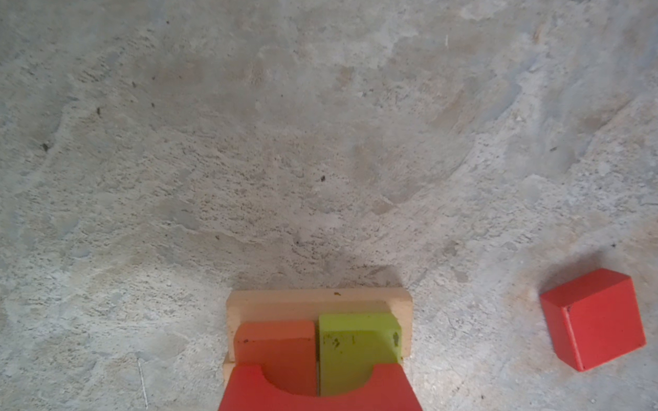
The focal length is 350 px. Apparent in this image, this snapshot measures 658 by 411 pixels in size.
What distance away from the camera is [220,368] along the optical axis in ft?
0.487

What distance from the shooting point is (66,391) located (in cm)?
14.5

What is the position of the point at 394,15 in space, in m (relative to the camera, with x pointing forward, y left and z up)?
(0.143, -0.024, 0.066)

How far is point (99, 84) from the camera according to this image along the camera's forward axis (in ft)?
0.449

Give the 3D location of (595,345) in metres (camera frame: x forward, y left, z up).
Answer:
(0.143, -0.109, -0.054)

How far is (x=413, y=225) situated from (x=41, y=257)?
0.153 m

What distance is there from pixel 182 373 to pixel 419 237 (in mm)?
117

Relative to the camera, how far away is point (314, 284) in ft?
0.485

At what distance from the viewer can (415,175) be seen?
0.487 ft

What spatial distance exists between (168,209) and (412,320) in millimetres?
106

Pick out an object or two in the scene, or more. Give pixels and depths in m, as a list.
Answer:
- red arch (318, 403): 0.098 m

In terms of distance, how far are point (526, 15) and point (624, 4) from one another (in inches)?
1.47

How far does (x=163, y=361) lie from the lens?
146mm

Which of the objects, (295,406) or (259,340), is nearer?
(295,406)

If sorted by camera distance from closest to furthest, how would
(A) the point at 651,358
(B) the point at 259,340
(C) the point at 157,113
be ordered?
(B) the point at 259,340 < (C) the point at 157,113 < (A) the point at 651,358

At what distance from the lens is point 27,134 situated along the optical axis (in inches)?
5.35

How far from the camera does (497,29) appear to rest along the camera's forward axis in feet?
0.478

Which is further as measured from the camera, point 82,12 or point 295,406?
point 82,12
